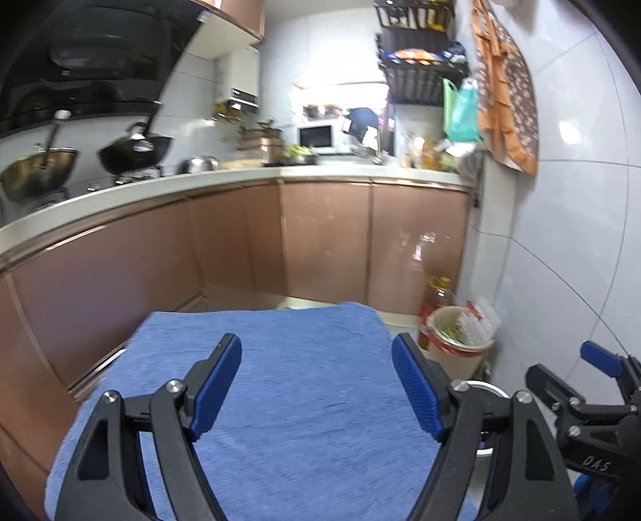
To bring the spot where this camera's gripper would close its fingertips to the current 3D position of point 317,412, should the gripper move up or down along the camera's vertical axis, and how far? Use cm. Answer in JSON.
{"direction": "down", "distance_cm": 17.6}

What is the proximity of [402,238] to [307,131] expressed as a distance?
1.043 m

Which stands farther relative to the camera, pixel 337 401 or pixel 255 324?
pixel 255 324

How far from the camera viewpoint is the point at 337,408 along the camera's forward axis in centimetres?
32.5

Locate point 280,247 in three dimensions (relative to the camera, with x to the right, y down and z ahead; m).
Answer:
(-0.190, -0.115, 1.265)

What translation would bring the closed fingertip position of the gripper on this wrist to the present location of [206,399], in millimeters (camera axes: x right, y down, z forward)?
(-38, 10, -60)

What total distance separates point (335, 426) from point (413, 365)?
27.5 cm

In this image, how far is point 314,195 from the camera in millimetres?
1147

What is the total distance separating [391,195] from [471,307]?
584 mm

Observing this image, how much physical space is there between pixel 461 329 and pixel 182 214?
107.0 cm

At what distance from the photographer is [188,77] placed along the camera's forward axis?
98.9 centimetres

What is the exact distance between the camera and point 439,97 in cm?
103.2

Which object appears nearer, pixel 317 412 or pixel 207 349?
pixel 317 412

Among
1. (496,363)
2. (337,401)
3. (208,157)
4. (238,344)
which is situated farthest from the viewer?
(208,157)

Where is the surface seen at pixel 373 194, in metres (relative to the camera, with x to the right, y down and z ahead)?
(0.253, -0.338, 1.050)

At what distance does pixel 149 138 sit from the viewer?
587 millimetres

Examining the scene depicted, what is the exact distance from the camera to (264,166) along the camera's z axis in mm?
1311

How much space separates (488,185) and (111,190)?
3.765 feet

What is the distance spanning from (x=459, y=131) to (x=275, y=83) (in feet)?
4.854

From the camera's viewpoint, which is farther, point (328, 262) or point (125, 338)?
point (328, 262)

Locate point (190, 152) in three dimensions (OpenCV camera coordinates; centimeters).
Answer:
(-75.6, -69.9, 120.9)

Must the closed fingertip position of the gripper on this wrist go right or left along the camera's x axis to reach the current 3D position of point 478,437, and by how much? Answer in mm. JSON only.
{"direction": "right", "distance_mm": 47}

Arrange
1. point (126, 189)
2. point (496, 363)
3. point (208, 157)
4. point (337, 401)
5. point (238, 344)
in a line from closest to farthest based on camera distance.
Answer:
point (238, 344), point (337, 401), point (126, 189), point (496, 363), point (208, 157)

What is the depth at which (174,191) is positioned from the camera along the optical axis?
0.584 meters

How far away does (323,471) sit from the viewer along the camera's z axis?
0.229m

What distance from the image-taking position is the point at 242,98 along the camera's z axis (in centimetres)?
131.0

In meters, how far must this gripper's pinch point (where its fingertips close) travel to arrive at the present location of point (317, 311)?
0.451
